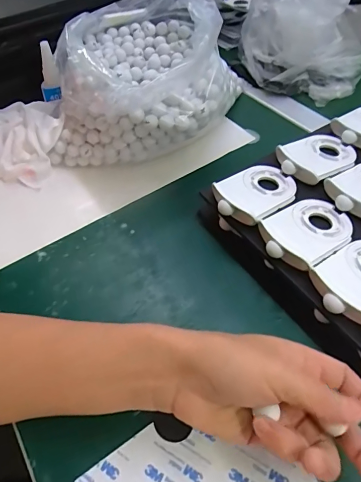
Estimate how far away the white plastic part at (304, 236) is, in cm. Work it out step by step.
Edges: (268, 254), (345, 214)
Physical size ≈ 7.8 cm
Size in pixels = √((345 − 268)² + (254 − 214)²) = 87 px
Focal length ≈ 390 px
Distance from the camera = focal length × physical size ÷ size in pixels = 390 × 7.8 ÷ 87 = 35.0 cm
